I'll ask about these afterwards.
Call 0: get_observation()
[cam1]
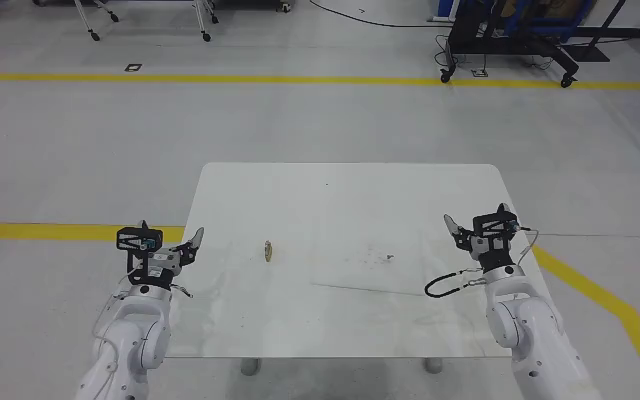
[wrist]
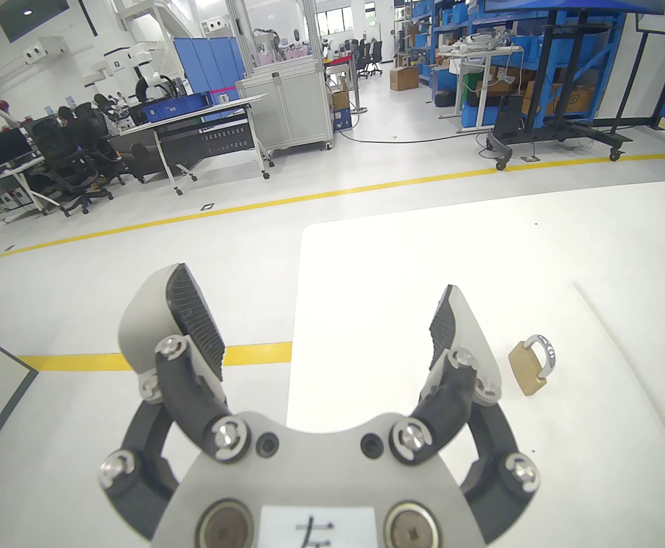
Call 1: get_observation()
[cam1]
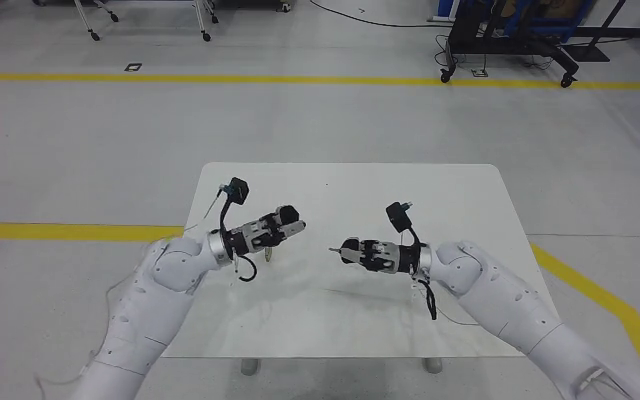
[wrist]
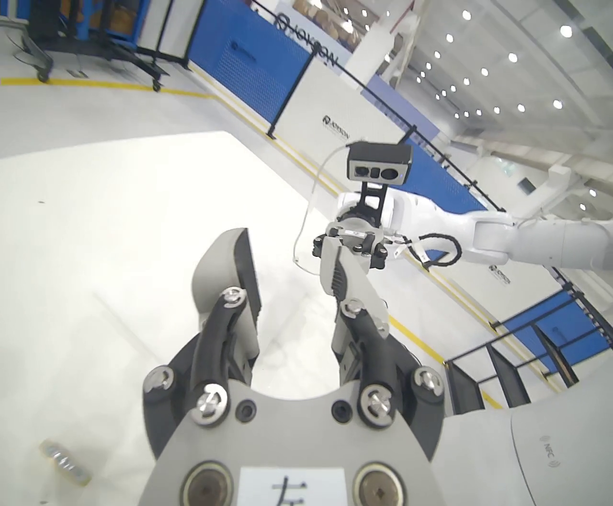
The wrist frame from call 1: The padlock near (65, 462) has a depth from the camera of 0.16 metres.
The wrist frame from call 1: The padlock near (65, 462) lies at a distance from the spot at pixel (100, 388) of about 0.06 metres.
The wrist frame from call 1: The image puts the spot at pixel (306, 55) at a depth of 2.45 metres.
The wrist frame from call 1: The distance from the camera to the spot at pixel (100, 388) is 0.20 metres.
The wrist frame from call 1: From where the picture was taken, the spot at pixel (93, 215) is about 0.30 metres away.
